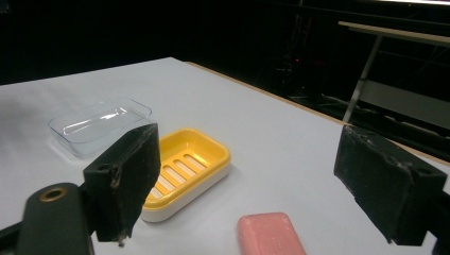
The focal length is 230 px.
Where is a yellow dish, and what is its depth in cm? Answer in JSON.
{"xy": [183, 168], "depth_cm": 30.4}
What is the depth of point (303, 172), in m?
0.33
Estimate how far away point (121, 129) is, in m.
0.37
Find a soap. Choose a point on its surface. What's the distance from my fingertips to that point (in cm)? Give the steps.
Where the fingertips would meet: at (242, 140), depth ~ 11.2 cm
Soap: at (270, 234), depth ~ 21.1 cm
Ahead = object depth - fingertip depth = 21.1 - 11.2 = 9.9 cm
Right of the fingertips ~ 3.3 cm
Down from the fingertips ~ 9.2 cm
Straight-line distance = sqrt(ahead**2 + right**2 + down**2) = sqrt(9.9**2 + 3.3**2 + 9.2**2) = 13.9 cm
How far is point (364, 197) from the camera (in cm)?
8.0
